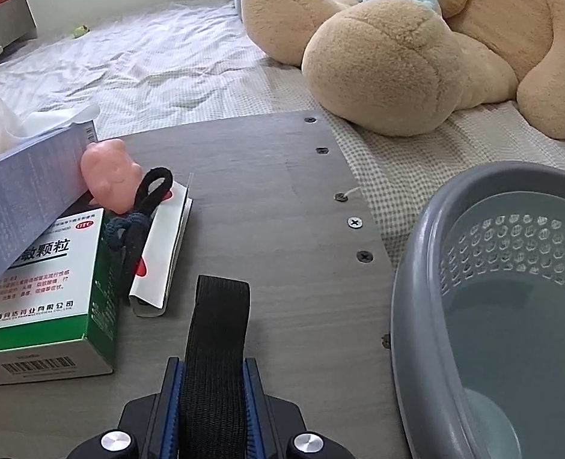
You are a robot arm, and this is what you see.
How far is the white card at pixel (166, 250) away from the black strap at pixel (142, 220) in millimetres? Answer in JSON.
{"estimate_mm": 26}

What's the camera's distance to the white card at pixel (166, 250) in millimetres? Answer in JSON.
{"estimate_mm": 167}

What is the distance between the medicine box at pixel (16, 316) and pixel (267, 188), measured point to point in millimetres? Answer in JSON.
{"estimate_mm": 155}

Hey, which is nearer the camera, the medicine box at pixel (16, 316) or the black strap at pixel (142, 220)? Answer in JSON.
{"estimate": "medicine box"}

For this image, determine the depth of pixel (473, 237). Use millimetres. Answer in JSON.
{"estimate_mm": 224}

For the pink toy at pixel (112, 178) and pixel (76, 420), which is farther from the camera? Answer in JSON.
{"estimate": "pink toy at pixel (112, 178)"}

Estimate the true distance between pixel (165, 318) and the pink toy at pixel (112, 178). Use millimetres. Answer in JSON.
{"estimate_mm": 92}

